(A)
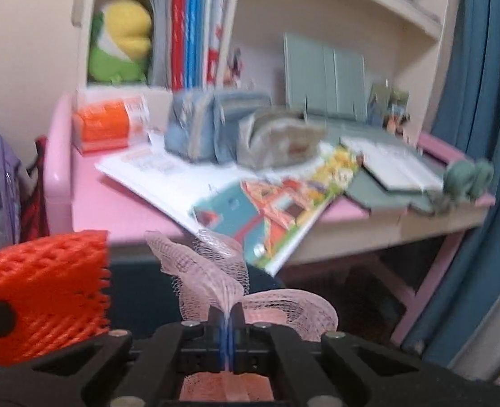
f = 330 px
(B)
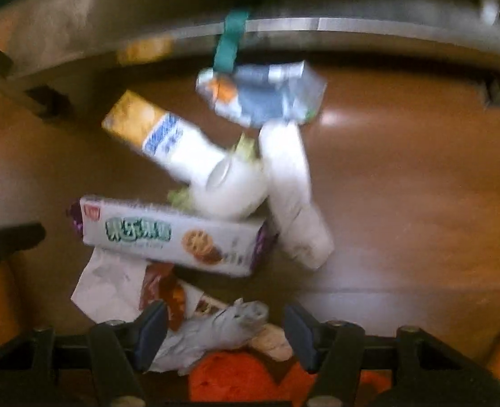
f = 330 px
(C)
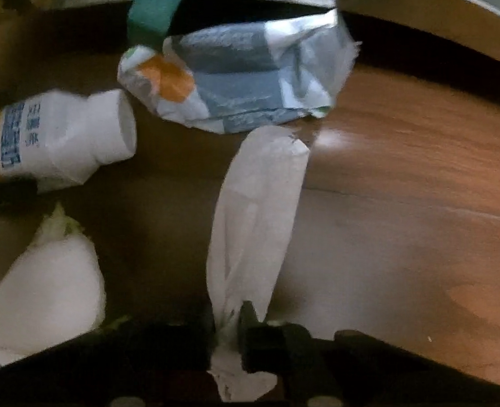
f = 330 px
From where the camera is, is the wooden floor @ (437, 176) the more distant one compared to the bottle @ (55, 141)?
Yep.
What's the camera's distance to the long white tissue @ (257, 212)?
Approximately 14.5 cm.
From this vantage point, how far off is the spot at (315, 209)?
Approximately 19.1 cm.
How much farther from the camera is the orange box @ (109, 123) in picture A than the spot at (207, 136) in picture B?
16.5 cm.
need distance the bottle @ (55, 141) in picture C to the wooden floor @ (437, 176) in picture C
Approximately 22.6 cm.
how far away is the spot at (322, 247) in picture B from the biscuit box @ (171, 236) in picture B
Approximately 13.0 cm.
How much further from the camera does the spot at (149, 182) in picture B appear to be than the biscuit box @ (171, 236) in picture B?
Approximately 7.1 cm.
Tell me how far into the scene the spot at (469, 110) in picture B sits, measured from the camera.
Approximately 31.6 cm.
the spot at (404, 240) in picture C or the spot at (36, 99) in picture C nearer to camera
The spot at (36, 99) in picture C.
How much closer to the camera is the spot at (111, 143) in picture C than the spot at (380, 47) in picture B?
9.9 cm.
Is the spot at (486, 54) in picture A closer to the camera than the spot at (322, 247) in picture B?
Nope.
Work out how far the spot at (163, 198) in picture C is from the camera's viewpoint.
Approximately 19.0 cm.
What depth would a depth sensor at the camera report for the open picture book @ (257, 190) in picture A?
Approximately 42.3 cm.
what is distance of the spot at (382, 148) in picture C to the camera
Approximately 19.8 cm.
